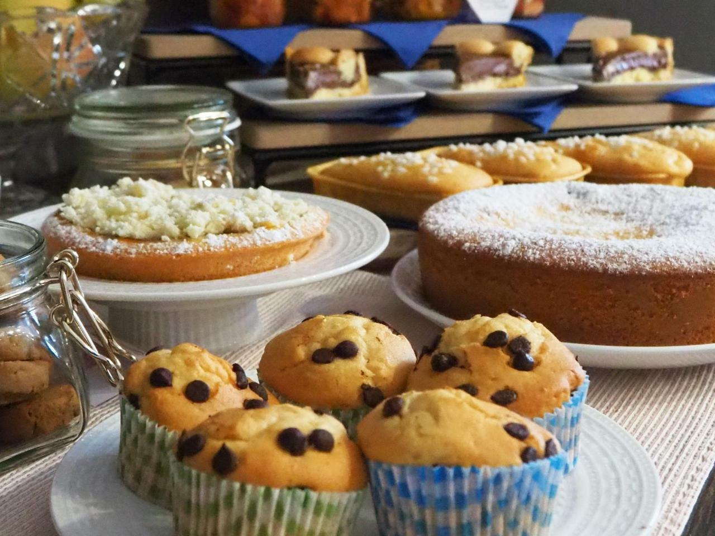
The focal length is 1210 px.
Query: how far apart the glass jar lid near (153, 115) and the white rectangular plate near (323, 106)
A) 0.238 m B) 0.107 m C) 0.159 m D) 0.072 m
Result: A) 0.238 m
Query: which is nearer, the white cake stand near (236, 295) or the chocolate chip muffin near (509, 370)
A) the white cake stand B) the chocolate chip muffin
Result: B) the chocolate chip muffin
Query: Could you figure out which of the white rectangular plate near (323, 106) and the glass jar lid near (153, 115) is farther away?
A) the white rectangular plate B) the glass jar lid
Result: A) the white rectangular plate
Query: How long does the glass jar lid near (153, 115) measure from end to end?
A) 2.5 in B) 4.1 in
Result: B) 4.1 in
